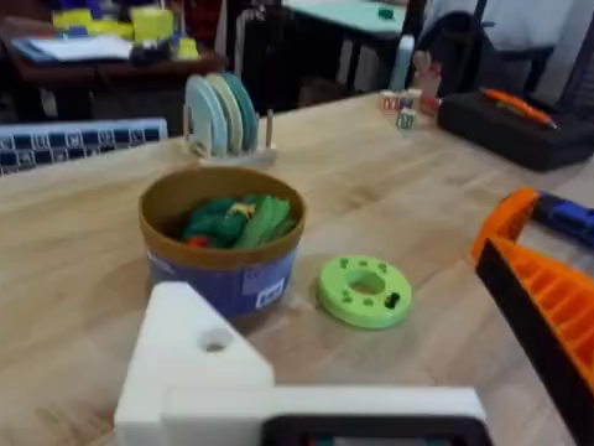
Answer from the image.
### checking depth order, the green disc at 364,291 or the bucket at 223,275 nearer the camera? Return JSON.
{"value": "bucket"}

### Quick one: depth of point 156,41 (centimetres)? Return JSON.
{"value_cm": 147.2}

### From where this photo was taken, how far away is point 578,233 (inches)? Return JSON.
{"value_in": 22.3}

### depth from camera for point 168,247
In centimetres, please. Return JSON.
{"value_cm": 30.9}

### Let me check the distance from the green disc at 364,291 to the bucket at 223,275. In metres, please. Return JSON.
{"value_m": 0.176}

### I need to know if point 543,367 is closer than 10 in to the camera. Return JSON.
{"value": true}

